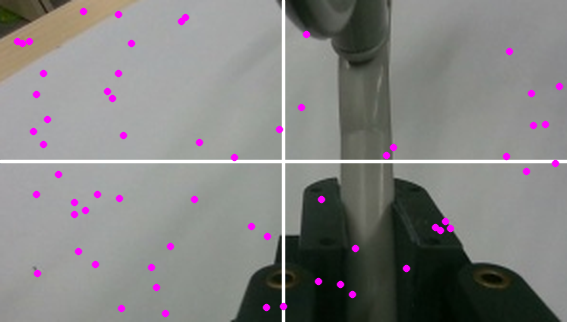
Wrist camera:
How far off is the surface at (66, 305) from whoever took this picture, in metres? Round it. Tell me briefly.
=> 0.23 metres.
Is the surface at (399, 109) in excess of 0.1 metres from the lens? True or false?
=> true
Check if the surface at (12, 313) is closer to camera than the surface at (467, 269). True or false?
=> false
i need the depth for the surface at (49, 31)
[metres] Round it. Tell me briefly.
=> Maybe 0.45 metres.
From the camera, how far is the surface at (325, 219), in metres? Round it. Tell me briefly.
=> 0.09 metres or so.
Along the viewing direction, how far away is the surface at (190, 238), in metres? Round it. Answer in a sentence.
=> I'd estimate 0.25 metres.
